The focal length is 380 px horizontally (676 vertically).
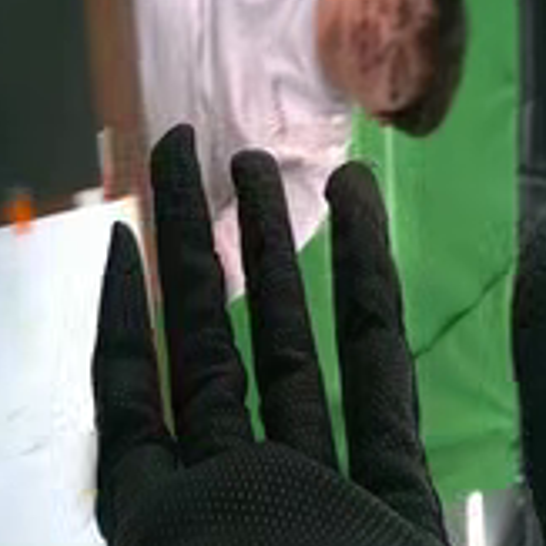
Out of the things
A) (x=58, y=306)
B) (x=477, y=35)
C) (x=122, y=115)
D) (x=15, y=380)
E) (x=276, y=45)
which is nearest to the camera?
(x=15, y=380)

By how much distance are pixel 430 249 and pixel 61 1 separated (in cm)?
134.4

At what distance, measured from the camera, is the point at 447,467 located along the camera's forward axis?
1.476 metres

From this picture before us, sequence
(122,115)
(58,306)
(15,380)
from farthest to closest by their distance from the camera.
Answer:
(122,115), (58,306), (15,380)

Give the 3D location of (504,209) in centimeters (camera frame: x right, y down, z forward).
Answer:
(86.3, -13.4, 141.7)

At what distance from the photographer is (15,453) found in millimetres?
230

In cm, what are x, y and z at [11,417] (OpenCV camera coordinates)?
(-16.2, 5.0, 23.0)

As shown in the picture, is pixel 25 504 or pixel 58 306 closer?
pixel 25 504

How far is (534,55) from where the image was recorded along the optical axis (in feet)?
8.926

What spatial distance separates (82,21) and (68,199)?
0.337 feet

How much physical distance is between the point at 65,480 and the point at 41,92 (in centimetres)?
16.3

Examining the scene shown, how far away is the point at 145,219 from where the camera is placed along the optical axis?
1.499 feet

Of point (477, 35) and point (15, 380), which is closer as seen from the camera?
point (15, 380)

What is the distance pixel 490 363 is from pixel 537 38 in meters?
1.996

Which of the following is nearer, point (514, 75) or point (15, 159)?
point (15, 159)

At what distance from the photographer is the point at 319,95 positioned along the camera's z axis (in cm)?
74.2

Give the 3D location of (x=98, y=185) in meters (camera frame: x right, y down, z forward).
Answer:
(-0.163, -0.046, 0.351)

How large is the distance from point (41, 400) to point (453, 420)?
1495 mm

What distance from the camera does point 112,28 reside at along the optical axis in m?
0.404

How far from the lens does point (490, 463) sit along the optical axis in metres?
1.479

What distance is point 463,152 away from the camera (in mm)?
1414

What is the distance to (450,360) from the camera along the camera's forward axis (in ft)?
4.702

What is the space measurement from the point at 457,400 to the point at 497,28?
2.628ft
